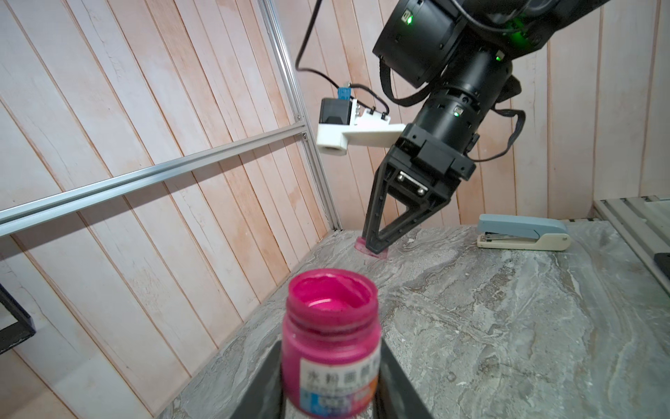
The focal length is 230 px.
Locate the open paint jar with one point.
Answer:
(332,341)

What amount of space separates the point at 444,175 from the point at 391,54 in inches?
4.69

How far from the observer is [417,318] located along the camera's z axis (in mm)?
415

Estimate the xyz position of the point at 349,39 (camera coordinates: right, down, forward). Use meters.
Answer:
(0.056, -0.446, 0.639)

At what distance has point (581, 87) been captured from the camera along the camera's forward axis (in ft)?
1.568

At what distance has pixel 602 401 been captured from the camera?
248 millimetres

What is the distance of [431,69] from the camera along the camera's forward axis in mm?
210

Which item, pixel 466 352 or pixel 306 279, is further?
pixel 466 352

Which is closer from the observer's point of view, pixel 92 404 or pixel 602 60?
pixel 92 404

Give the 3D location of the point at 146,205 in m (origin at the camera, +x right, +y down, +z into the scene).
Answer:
(-0.357, -0.017, 0.459)

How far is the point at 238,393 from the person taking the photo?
1.311 ft

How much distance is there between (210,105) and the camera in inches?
22.31

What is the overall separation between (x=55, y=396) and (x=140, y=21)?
2.055 ft

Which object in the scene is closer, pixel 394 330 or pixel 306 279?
pixel 306 279

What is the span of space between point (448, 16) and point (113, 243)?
1.861 ft

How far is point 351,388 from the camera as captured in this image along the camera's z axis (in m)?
0.067

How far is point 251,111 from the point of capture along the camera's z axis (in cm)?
65.5

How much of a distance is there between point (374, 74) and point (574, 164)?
51.1cm
